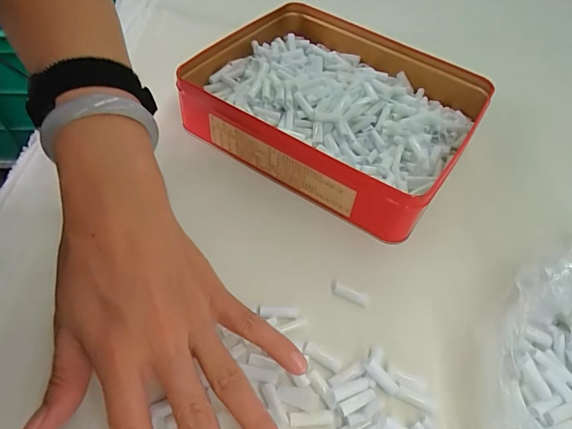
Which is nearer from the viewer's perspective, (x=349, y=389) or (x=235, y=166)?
(x=349, y=389)

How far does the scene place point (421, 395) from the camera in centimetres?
24.3

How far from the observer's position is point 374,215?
30.7 cm

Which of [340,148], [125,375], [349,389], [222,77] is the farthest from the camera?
[222,77]

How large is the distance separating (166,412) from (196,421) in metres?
0.050

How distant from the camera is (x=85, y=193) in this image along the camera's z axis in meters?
0.218

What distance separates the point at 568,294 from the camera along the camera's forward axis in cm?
25.1

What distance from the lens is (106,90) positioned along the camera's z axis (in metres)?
0.241

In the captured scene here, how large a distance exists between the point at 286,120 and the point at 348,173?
0.369 feet

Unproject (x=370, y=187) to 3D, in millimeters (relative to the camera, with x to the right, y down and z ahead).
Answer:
(62, -20, 290)

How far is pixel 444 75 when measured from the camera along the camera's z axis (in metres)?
0.400

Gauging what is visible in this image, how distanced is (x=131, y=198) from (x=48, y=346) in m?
0.123

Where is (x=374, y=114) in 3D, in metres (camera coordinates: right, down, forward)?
(0.083, -0.095, 0.372)

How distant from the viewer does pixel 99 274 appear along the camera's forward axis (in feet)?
0.675

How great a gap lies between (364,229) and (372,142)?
0.082 m

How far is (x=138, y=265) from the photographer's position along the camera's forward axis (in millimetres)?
210

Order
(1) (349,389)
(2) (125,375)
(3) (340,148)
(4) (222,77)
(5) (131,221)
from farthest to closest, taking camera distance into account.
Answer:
(4) (222,77) > (3) (340,148) > (1) (349,389) > (5) (131,221) > (2) (125,375)

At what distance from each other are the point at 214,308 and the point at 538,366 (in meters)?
0.210

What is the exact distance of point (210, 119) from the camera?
1.164 ft

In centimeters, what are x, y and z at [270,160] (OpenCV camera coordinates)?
(-1.3, -4.6, 34.1)

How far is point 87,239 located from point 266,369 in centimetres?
13.0

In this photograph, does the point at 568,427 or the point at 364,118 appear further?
the point at 364,118

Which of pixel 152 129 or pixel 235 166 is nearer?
pixel 152 129
